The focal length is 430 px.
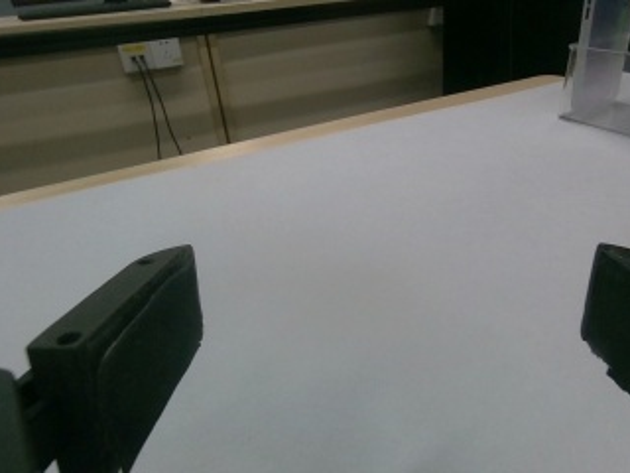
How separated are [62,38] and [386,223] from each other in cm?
124.2

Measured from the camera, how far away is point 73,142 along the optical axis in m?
1.301

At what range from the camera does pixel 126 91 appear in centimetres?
130.8

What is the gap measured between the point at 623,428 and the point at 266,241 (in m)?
0.212

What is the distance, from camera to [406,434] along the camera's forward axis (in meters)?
0.162

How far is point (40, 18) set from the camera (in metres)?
1.288

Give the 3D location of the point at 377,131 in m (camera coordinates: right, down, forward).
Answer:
(0.066, -0.111, 0.447)

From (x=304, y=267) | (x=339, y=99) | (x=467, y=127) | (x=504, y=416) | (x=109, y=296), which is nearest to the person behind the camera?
(x=109, y=296)

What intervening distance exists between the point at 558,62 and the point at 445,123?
1.001m

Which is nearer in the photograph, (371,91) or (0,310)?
(0,310)

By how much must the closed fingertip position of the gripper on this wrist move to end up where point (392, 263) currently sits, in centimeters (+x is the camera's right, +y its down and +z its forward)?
(2.9, 0.8, 14.1)

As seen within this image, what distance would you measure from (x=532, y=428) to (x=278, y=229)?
193 millimetres

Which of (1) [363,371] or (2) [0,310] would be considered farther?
(2) [0,310]

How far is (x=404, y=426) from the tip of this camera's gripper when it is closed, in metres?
0.087

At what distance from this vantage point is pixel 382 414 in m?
0.170

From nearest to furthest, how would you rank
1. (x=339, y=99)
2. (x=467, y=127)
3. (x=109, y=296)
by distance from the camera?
1. (x=109, y=296)
2. (x=467, y=127)
3. (x=339, y=99)

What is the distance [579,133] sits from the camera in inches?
15.67

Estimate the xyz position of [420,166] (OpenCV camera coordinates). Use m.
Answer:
(0.091, -0.060, 0.363)

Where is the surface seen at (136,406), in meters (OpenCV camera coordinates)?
(-0.029, 0.028, 0.071)

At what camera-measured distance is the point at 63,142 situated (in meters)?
1.289

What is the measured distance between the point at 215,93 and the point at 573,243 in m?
1.374

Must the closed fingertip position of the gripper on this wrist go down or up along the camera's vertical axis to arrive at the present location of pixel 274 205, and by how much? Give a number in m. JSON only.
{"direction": "up", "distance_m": 0.031}

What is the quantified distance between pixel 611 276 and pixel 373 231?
202mm

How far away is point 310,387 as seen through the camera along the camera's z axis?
185 mm

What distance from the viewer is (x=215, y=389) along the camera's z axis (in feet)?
0.626

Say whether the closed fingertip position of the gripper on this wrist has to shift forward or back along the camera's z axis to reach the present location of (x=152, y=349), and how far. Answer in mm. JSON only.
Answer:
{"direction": "back", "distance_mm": 36}

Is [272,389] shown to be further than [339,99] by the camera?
No
